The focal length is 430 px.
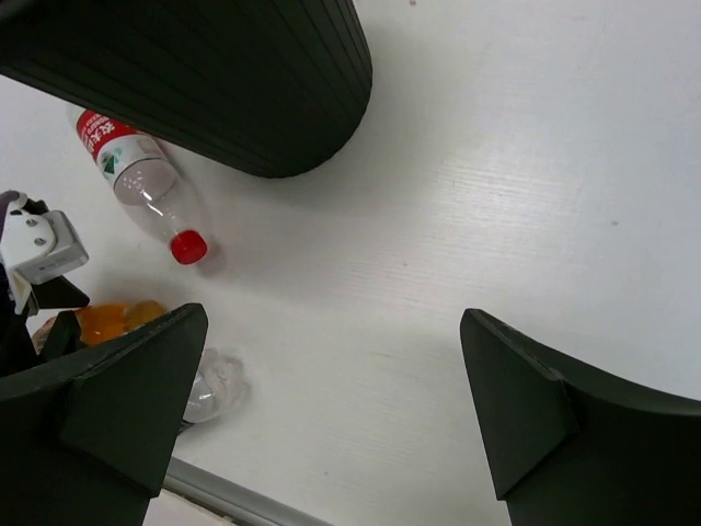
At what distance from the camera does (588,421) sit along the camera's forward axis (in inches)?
2.74

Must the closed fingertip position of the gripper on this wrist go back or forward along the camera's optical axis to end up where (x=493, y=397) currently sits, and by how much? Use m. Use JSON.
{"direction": "back", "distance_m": 0.035}

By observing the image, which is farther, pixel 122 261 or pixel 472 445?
pixel 122 261

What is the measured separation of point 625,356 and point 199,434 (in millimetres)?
388

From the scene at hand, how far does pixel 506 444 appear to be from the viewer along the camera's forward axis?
106 mm

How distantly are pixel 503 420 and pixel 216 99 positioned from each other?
23.5 centimetres

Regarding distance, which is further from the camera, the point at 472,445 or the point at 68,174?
the point at 68,174

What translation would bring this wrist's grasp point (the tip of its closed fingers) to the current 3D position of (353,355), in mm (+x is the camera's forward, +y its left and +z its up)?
(236, -9, -61)

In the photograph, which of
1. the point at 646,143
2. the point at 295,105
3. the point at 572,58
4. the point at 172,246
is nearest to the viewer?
the point at 295,105

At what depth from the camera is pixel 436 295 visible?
1.203 ft

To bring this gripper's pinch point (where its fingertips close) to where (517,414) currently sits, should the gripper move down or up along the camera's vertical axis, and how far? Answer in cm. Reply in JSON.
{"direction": "down", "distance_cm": 1.7}

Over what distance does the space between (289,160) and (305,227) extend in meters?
0.07

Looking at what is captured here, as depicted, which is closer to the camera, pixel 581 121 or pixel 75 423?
pixel 75 423

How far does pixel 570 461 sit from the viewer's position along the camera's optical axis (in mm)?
75

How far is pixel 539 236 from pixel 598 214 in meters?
0.05

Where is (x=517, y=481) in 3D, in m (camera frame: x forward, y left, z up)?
(0.099, -0.039, -0.049)

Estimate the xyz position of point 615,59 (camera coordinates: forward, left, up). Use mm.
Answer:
(339, -211, 168)

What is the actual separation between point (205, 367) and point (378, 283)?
0.17 meters

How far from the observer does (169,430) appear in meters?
0.12

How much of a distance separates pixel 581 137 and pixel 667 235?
0.10 metres

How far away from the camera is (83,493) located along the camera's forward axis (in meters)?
0.08

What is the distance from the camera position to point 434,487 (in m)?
0.35

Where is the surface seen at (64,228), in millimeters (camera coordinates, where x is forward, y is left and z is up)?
(330, 223, 32)

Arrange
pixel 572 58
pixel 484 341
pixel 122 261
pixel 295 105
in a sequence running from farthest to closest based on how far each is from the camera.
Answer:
1. pixel 122 261
2. pixel 572 58
3. pixel 295 105
4. pixel 484 341

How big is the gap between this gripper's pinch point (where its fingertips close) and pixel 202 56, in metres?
0.16

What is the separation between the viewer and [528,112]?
1.169ft

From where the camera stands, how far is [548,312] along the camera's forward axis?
1.106 feet
